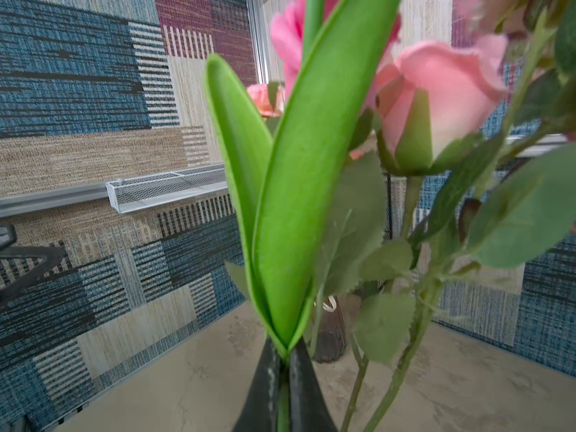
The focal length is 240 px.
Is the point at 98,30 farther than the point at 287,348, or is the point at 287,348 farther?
the point at 98,30

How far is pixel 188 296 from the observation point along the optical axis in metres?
0.695

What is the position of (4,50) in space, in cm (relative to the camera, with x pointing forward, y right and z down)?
(40.5, -49.0, -26.8)

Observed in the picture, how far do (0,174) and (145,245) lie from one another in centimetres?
27.5

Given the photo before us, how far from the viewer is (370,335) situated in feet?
0.452

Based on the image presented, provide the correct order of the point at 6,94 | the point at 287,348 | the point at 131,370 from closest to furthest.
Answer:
1. the point at 287,348
2. the point at 6,94
3. the point at 131,370

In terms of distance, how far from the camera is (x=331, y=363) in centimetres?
51.1

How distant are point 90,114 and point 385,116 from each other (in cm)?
61.4

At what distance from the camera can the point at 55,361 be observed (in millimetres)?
507

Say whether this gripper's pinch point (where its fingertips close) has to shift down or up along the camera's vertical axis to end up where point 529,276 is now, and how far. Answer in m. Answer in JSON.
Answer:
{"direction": "down", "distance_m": 0.056}

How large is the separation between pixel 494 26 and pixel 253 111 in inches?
6.51

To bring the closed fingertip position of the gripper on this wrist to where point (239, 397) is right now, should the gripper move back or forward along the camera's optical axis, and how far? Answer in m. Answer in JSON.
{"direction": "forward", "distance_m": 0.371}

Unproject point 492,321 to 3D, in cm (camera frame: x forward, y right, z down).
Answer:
(52.2, 43.0, 20.7)

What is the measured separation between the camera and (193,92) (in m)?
0.636

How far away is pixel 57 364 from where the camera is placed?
50.9 centimetres

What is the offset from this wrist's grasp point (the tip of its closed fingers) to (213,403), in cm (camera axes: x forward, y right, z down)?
(36.8, -13.9, 28.3)

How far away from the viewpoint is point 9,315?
0.452m

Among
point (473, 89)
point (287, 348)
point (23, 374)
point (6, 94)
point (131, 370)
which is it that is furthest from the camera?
point (131, 370)

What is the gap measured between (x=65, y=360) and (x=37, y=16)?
0.638m

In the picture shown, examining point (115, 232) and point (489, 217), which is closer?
point (489, 217)

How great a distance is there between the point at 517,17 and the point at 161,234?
68.3 cm

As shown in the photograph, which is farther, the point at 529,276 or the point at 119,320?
the point at 119,320

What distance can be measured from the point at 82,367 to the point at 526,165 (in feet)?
2.584

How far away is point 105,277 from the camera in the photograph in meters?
0.550

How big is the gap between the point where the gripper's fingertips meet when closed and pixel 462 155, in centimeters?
11.2

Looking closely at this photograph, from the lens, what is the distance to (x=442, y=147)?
0.111m

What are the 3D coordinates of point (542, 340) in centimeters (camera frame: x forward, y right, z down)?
(47.2, 48.2, 22.0)
